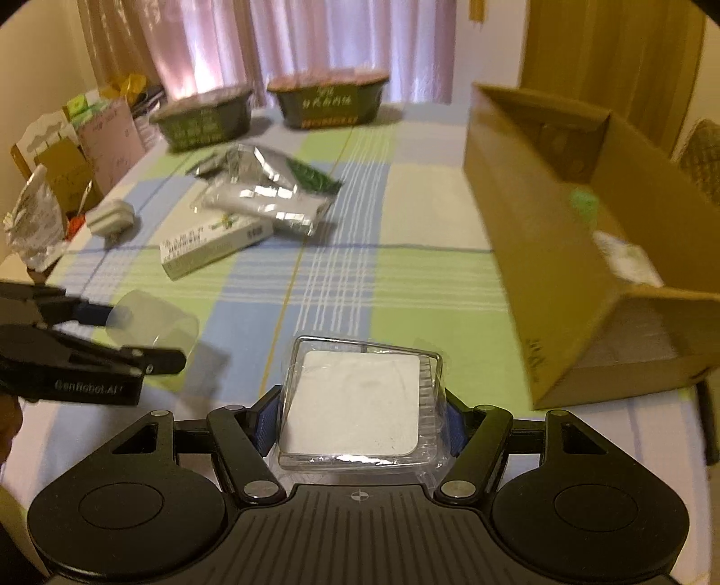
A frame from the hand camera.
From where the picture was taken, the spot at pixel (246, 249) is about 338 millimeters away.
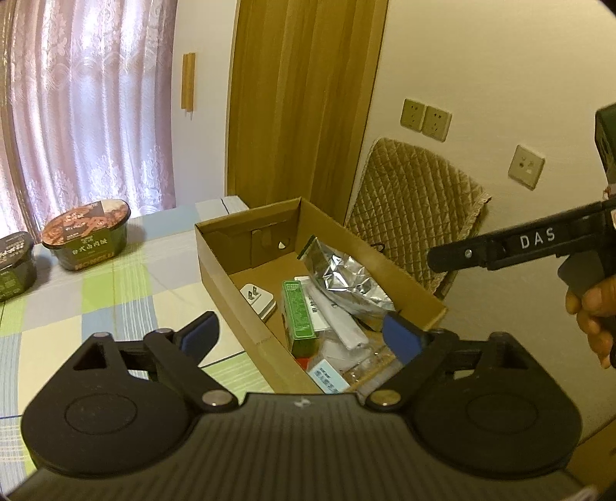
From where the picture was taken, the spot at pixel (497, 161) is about 594 millimeters away.
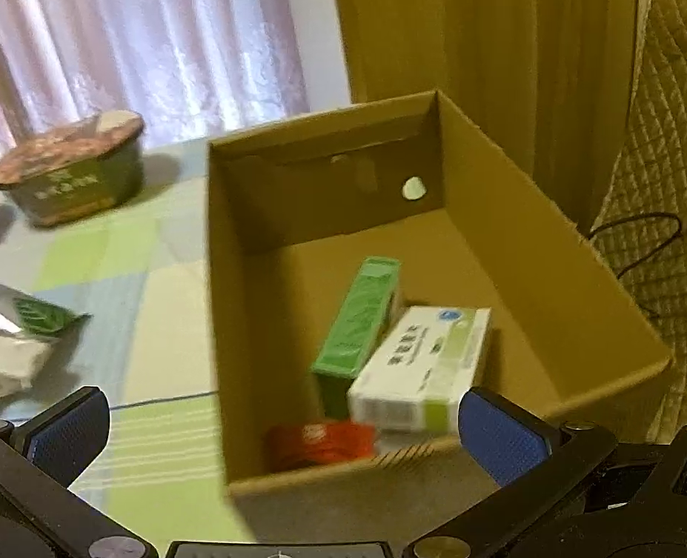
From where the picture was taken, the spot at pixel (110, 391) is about 425 millimeters away.
